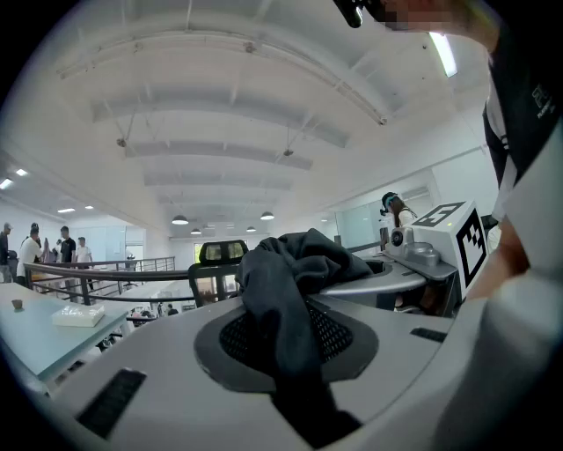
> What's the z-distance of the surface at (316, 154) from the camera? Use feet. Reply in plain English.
11.9 feet or so.
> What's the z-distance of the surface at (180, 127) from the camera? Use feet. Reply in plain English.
6.8 feet or so.
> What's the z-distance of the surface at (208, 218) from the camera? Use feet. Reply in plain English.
19.2 feet or so.
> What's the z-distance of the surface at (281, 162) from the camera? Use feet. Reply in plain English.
12.5 feet or so.
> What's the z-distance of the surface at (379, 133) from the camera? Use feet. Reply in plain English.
7.4 feet or so.
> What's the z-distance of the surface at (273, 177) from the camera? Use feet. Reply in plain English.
15.2 feet or so.
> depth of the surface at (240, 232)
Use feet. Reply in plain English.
I'd estimate 21.1 feet.
